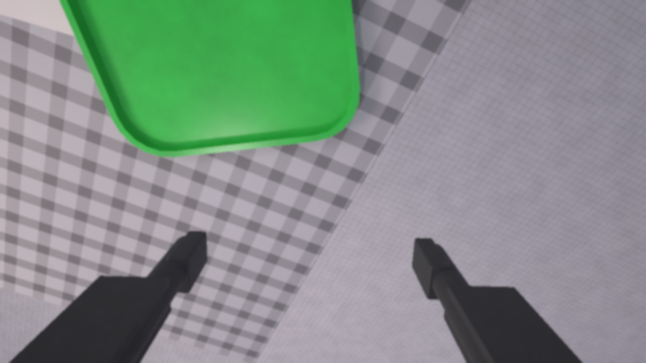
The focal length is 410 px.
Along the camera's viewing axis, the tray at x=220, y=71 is 43.3 centimeters out.
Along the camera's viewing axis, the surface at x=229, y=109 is 45.5 centimeters out.
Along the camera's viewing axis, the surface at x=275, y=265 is 58.1 centimeters out.
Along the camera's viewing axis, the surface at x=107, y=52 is 42.8 centimeters out.
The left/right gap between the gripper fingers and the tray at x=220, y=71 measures 10.0 centimeters left.
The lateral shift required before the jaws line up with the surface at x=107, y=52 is 21.7 centimeters left.
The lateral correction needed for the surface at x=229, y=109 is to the left.
